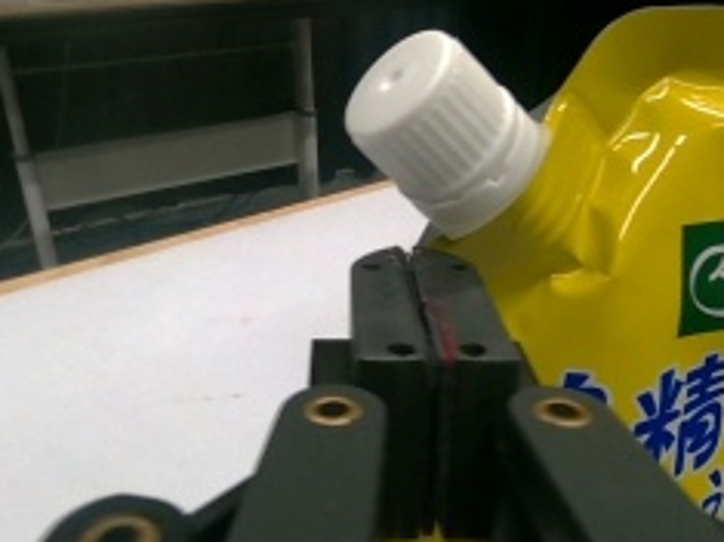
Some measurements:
How far does the surface at column 426, row 106 lie from the point of view of this shot, in centimeters?
Answer: 10.2
The surface at column 426, row 106 to the white screw cap at pixel column 439, row 130, how far, in centimeters?
Answer: 0.5
Estimate the camera's range to the surface at column 207, row 81. [centimeters]
Answer: 174.7
Can you tell how far the white screw cap at pixel column 439, row 130 is from the camera, in centimeters?
Answer: 10.5
i need the depth for the surface at column 328, row 426
[centimeters]
Answer: 6.9
Camera-to-surface at column 525, row 235 range, in centimeters?
Answer: 12.0
